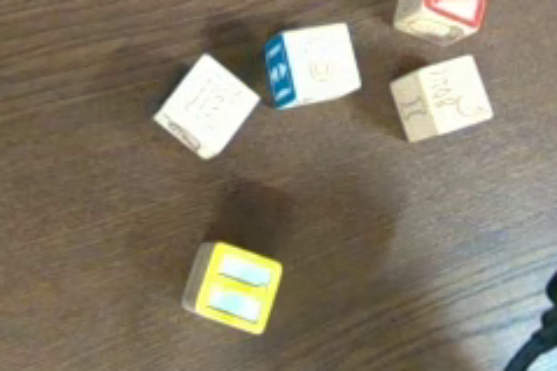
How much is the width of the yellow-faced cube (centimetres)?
about 4 centimeters

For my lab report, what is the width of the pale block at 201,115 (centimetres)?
about 3 centimeters

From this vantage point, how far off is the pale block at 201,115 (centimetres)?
about 32 centimeters

